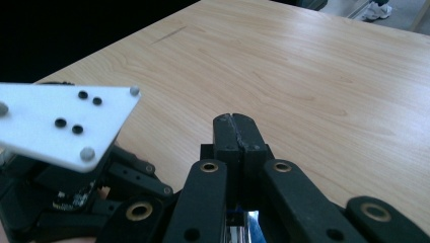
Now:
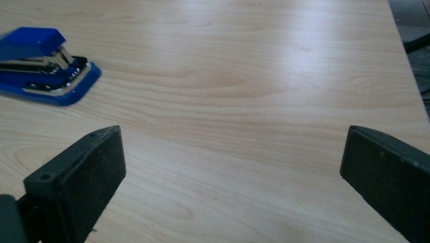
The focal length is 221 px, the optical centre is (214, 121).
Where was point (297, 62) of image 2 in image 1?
out of view
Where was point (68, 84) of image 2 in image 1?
out of view
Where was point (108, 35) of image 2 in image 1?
[370, 161]
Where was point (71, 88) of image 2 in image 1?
out of view
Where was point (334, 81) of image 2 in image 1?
out of view
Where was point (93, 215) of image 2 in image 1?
on the gripper
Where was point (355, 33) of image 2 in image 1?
out of view
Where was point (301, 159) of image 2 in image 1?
out of view
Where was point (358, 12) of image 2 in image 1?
out of view
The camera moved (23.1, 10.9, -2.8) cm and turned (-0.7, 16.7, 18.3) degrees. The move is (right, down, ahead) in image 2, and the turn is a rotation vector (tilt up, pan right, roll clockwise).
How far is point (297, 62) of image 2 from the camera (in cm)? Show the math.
In image 1: out of view, so can't triangulate
Estimated depth ≈ 22.3 cm
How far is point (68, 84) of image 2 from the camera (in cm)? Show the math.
In image 1: out of view, so can't triangulate
Estimated depth ≈ 20.2 cm
